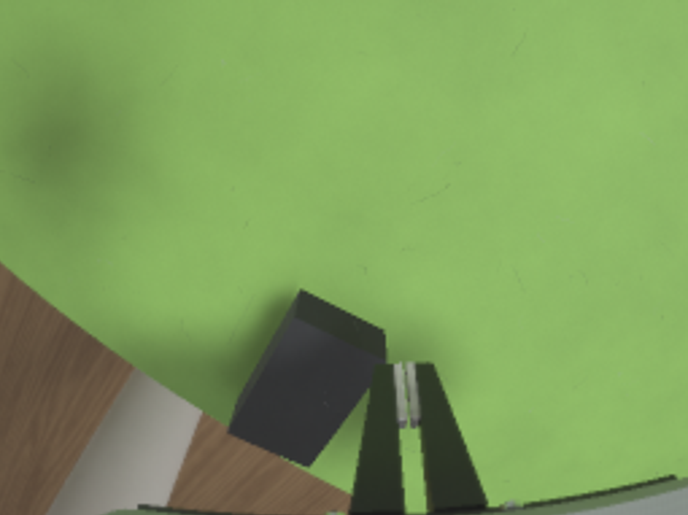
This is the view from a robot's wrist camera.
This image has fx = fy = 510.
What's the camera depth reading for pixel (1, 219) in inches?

6.8

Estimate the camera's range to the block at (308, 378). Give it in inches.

6.6

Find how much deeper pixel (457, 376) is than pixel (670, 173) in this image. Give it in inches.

1.3

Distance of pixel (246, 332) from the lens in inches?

7.3

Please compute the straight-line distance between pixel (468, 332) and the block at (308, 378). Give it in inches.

2.4

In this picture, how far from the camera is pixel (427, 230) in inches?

6.7

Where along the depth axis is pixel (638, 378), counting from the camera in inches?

7.6

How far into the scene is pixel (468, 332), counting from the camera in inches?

7.2

